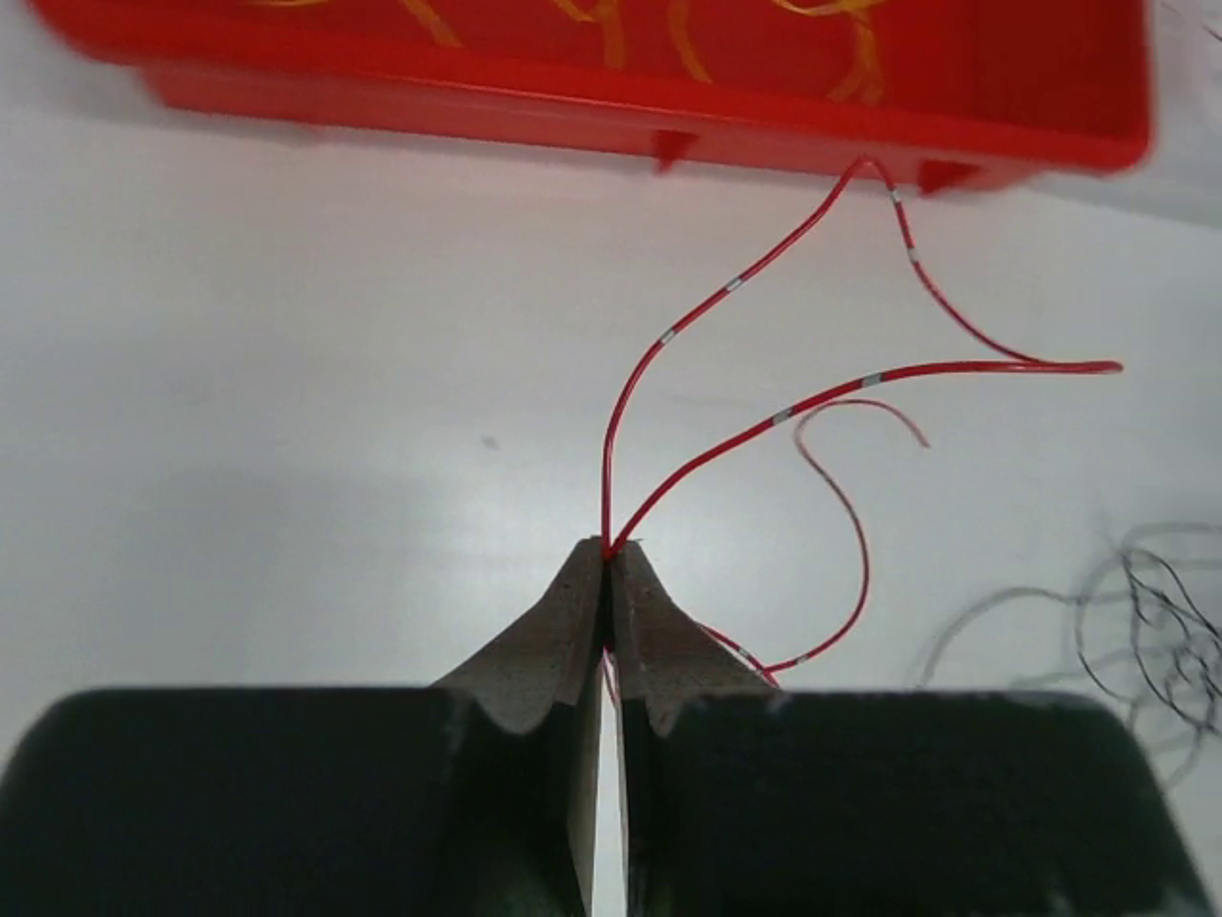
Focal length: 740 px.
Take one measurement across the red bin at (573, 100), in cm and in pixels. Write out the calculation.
Physical size ~ 42.0 cm
Opposite edges: (157, 97), (1152, 97)
Size in pixels = 1152 - 157 = 995 px
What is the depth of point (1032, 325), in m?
0.396
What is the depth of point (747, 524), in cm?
35.1
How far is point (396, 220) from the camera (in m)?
0.309
